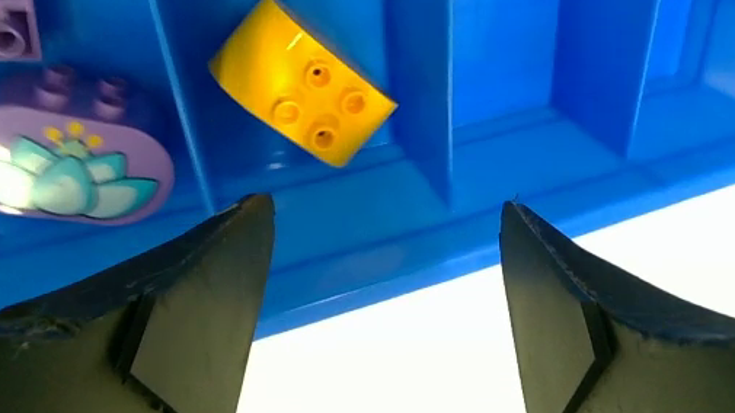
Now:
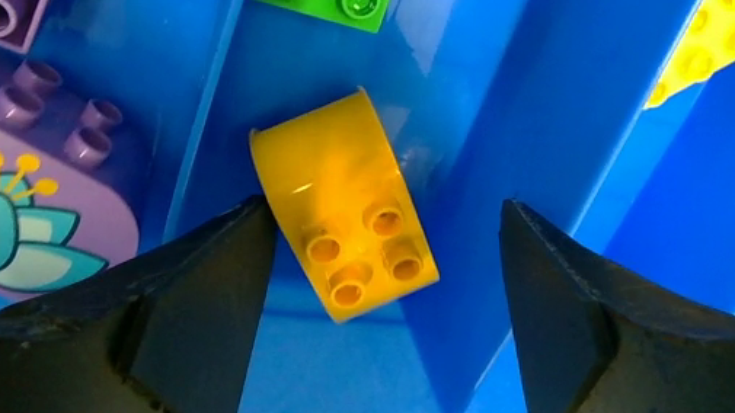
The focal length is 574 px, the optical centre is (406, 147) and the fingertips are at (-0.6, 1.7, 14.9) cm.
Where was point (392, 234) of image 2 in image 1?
[329, 83]
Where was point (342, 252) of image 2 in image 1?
[302, 110]
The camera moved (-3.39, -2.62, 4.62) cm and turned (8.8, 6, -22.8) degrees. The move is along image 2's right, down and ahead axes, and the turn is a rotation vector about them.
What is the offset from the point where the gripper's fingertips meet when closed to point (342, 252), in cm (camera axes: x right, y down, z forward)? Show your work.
In image 1: (302, 110)
Lens distortion: small
With the camera's turn undone = (302, 110) rotated by (-8.8, -6, 22.8) degrees = (246, 146)
Parallax in y = 146 - 252 = -106 px
Pixels from centre = 146 - 147 = -1 px
Depth = (focal length * move down - pixels from centre * move ahead) / parallax = (574 * (-2.62) - (-1) * 4.62) / (-106) = (-1503.88 - (-4.62)) / (-106) = -1499.26 / (-106) = 14.1 cm
Right of the camera = (x - centre x) * depth / focal length = (342 - 406) * 14.1 / 574 = -1.6 cm
Down from the camera = (y - centre y) * depth / focal length = (252 - 147) * 14.1 / 574 = 2.6 cm
Offset = (right, down, depth) - fingertips = (-1.6, 2.6, 14.1) - (-0.6, 1.7, 14.9) = (-1.0, 0.9, -0.8) cm
Would closing now pinch that exact spot? yes
